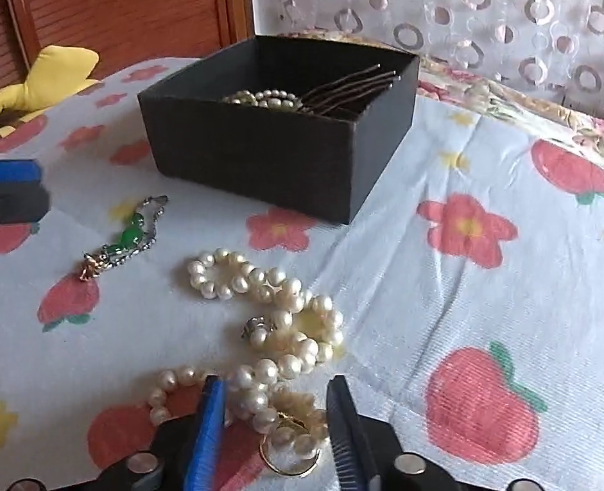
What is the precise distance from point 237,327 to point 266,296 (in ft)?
0.056

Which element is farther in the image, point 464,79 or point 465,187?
point 464,79

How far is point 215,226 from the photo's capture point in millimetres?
198

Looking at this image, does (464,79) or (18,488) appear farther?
(464,79)

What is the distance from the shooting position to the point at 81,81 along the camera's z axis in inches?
24.29

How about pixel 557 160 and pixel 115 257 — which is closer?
pixel 115 257

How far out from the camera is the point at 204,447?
0.266 ft

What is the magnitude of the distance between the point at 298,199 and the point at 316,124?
4.6 cm

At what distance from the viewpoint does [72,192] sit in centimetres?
23.2

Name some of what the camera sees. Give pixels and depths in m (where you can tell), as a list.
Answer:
- green-stone bracelet (124, 244)
- yellow plush toy (34, 96): 0.562 m
- gold ring (291, 462)
- black open box (278, 147): 0.181 m

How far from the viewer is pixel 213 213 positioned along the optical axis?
0.679 ft

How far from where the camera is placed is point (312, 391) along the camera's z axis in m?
0.133

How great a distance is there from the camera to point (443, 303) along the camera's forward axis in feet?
0.528

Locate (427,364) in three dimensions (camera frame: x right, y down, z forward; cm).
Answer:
(4.8, 4.4, 14.0)

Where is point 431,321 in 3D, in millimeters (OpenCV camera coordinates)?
(53, 30, 154)

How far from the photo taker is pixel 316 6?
6.255 feet

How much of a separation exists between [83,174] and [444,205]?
0.781ft

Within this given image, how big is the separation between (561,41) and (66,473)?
213.8 cm
